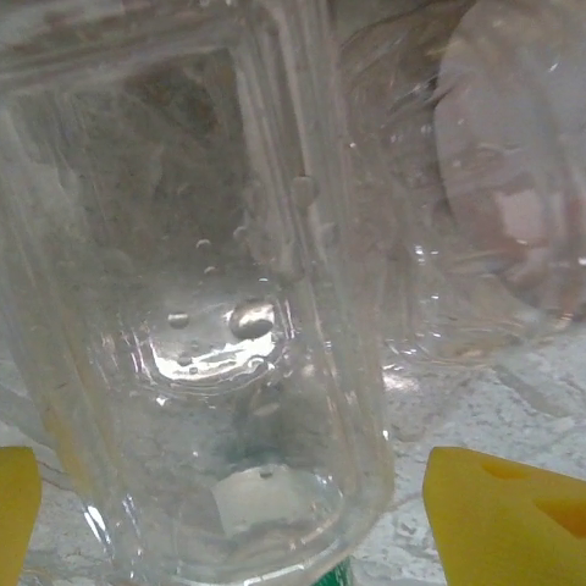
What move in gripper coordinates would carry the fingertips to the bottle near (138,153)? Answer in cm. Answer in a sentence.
The TCP reaches the bottle near (138,153) after a tool-frame translation of 2.2cm to the left, 5.3cm up and 4.5cm forward.
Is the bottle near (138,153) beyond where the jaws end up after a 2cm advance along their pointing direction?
Yes
